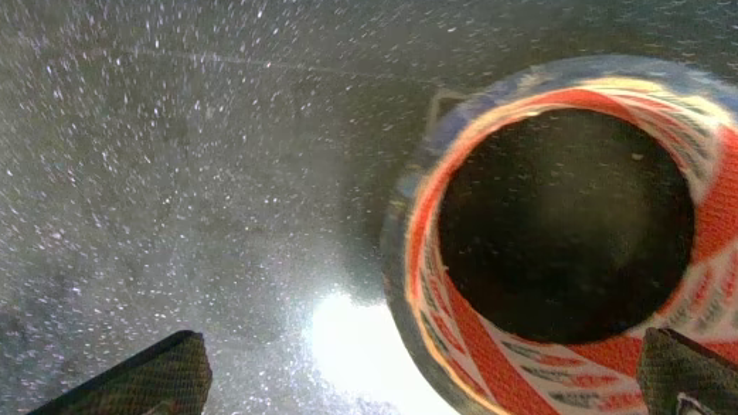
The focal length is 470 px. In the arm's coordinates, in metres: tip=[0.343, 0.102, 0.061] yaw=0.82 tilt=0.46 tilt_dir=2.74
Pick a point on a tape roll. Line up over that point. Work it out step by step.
Tape roll: pixel (469, 346)
Going straight down, the gripper lands at: (434, 320)
Error right in the picture ≈ 0.008 m
Error up in the picture ≈ -0.010 m
Picture right, in the arm's axes = (cos(yaw), sin(yaw)) = (cos(0.82), sin(0.82)) = (0.682, 0.731)
Picture up, in the arm's axes = (-sin(yaw), cos(yaw)) = (-0.731, 0.682)
Move = error right · picture right + error up · picture up = 0.008 · (0.682, 0.731) + (-0.010) · (-0.731, 0.682) = (0.013, -0.001) m
Goal = tip + move = (0.343, 0.102) + (0.013, -0.001) = (0.356, 0.101) m
Distance to move = √(0.013² + (-0.001)²) = 0.013 m
Lined up before moving (within 0.02 m)? 0.013 < 0.02, so yes
